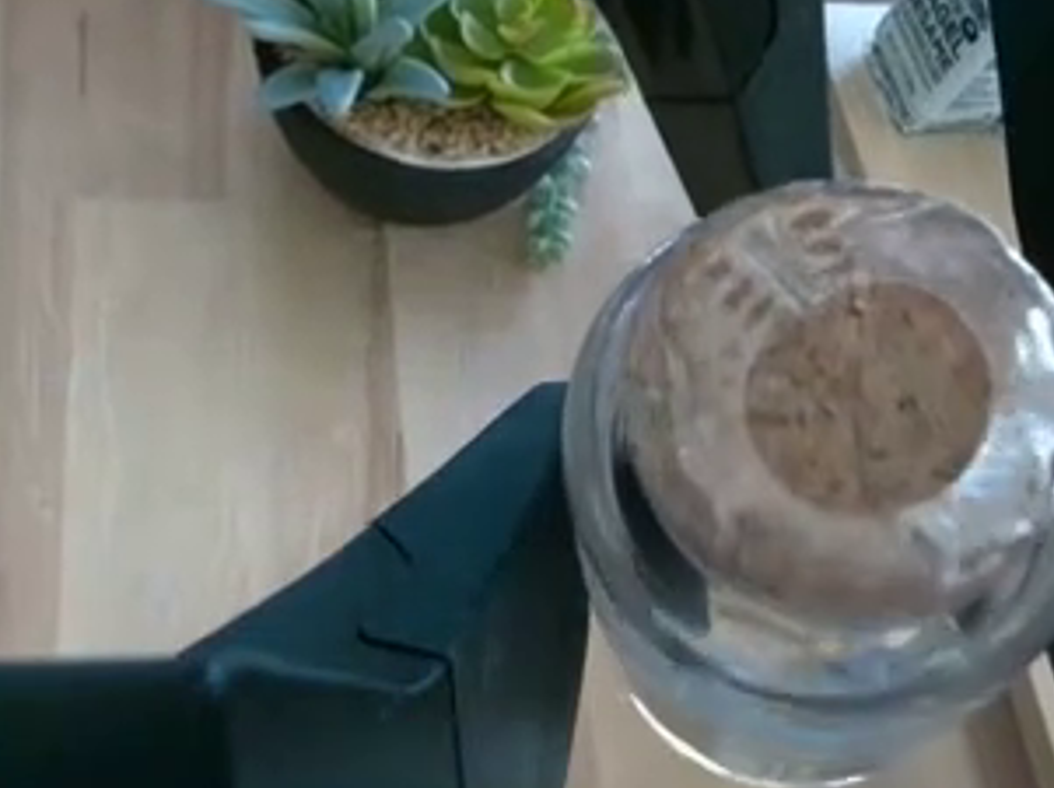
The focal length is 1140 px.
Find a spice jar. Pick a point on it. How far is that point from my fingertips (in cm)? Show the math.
Where the fingertips would meet: at (809, 428), depth ≈ 10.9 cm
Spice jar: at (838, 446), depth ≈ 7.1 cm
Forward = object depth − fingertip depth = 7.1 − 10.9 = -3.8 cm
Right of the fingertips ≈ -0.2 cm
Down from the fingertips ≈ -0.5 cm
Total distance = √(forward² + right² + down²) = √((-3.8)² + (-0.2)² + (-0.5)²) = 3.8 cm
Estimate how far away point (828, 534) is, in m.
0.068
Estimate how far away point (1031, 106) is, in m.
0.149
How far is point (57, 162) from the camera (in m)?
0.331
